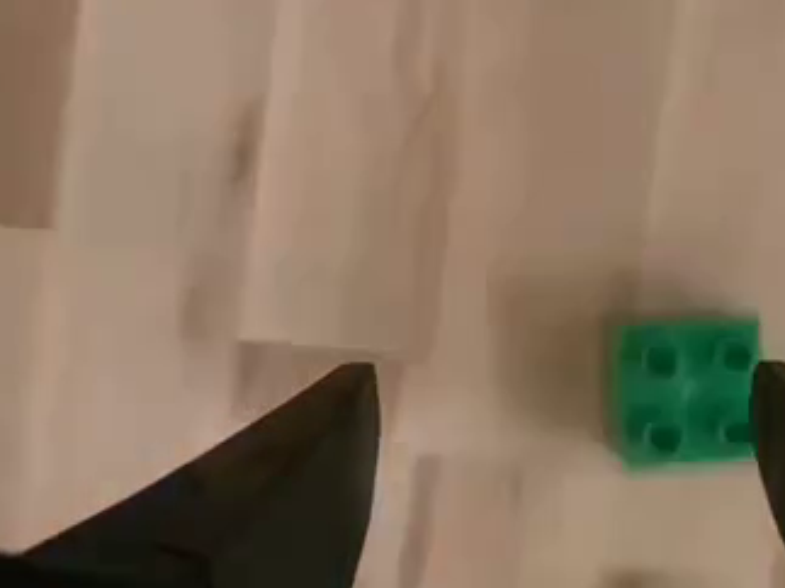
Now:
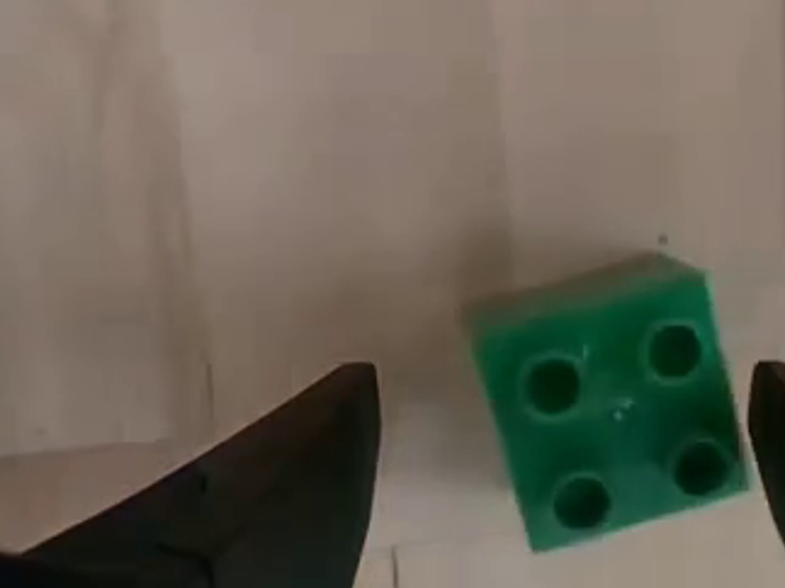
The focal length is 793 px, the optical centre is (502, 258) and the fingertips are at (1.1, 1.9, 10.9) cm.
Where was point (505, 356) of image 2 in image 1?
[624, 348]
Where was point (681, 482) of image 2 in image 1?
[727, 435]
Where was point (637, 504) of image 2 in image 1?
[698, 446]
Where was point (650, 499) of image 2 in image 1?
[706, 444]
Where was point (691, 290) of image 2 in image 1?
[749, 327]
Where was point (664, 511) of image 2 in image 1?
[714, 454]
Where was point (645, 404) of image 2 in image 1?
[713, 387]
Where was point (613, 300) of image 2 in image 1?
[704, 319]
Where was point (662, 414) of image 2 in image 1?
[722, 394]
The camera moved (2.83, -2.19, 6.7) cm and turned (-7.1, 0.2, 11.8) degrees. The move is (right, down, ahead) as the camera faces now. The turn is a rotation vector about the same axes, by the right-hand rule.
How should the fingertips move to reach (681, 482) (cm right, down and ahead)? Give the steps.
Match in image 1: (727, 435)
Lens distortion: small
With the camera's turn undone = (727, 435) rotated by (7.1, -0.2, -11.8) degrees = (741, 286)
Parallax in y = 286 - 482 = -196 px
Pixels from centre = 286 - 258 = 28 px
Depth = (focal length * move down - pixels from centre * move ahead) / parallax = (793 * (-2.19) - 28 * 6.7) / (-196) = (-1736.67 - 187.6) / (-196) = -1924.27 / (-196) = 9.8 cm
Right of the camera = (x - centre x) * depth / focal length = (681 - 502) * 9.8 / 793 = 2.2 cm
Down from the camera = (y - centre y) * depth / focal length = (482 - 258) * 9.8 / 793 = 2.8 cm
From the fingertips = (right, down, depth) - fingertips = (2.2, 2.8, 9.8) - (1.1, 1.9, 10.9) = (1.1, 0.9, -1.1) cm
Between the fingers? yes
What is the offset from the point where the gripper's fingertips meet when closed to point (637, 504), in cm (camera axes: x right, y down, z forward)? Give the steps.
Match in image 1: (698, 446)
Lens distortion: small
With the camera's turn undone = (698, 446) rotated by (7.1, -0.2, -11.8) degrees = (715, 303)
Parallax in y = 303 - 504 = -201 px
Pixels from centre = 303 - 258 = 45 px
Depth = (focal length * move down - pixels from centre * move ahead) / parallax = (793 * (-2.19) - 45 * 6.7) / (-201) = (-1736.67 - 301.5) / (-201) = -2038.17 / (-201) = 10.1 cm
Right of the camera = (x - centre x) * depth / focal length = (637 - 502) * 10.1 / 793 = 1.7 cm
Down from the camera = (y - centre y) * depth / focal length = (504 - 258) * 10.1 / 793 = 3.1 cm
From the fingertips = (right, down, depth) - fingertips = (1.7, 3.1, 10.1) - (1.1, 1.9, 10.9) = (0.6, 1.2, -0.8) cm
Between the fingers? yes
